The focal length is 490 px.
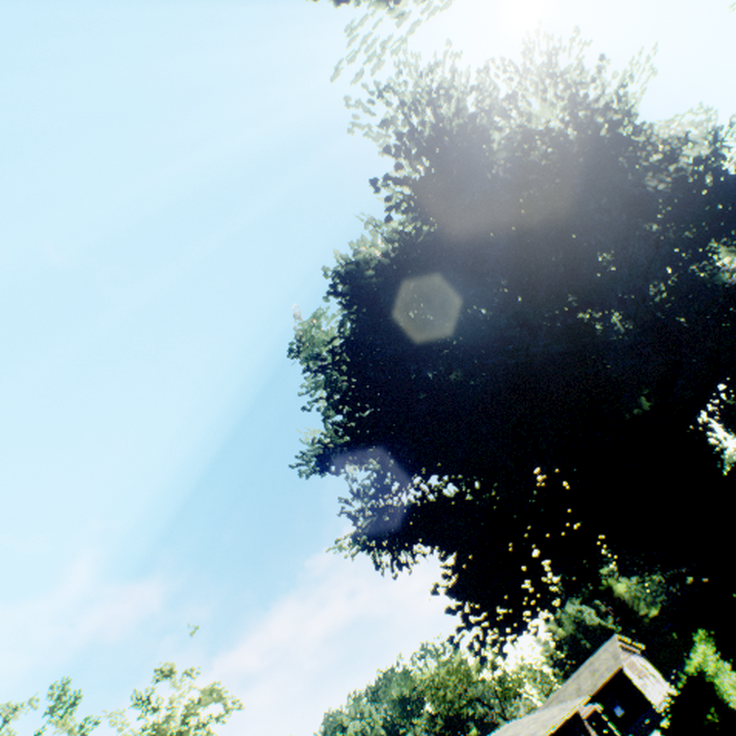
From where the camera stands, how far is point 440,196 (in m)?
16.4

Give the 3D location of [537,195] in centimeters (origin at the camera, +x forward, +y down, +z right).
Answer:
(1814, -639, 632)

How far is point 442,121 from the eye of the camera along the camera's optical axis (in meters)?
15.7

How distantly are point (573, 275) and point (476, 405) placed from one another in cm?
660

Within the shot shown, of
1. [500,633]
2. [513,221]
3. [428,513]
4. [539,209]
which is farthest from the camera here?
[428,513]

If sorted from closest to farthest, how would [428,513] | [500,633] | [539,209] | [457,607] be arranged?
[539,209] → [500,633] → [457,607] → [428,513]

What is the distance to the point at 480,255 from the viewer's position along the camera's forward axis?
66.6 ft

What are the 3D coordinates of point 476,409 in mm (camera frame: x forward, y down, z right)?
(22597, 1938, 5063)

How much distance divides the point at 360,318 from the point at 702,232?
16.0 meters

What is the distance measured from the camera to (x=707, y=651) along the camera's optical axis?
25342 millimetres

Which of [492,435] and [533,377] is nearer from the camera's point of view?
[533,377]

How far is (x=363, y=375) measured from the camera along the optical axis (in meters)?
24.4

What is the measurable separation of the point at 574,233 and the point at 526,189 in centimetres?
341

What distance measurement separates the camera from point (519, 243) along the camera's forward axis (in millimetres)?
17401

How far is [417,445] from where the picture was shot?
2701 cm

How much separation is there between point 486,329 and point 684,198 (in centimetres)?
935

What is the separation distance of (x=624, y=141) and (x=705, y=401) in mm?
14258

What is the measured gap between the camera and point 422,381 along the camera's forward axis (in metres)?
23.7

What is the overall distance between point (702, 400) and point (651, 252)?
8327 mm

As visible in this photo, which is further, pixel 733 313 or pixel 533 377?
pixel 733 313

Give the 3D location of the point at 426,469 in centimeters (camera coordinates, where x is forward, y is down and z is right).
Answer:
(2598, 543, 318)

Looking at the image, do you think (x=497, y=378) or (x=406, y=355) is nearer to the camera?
(x=497, y=378)

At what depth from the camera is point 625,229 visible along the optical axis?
2112 cm
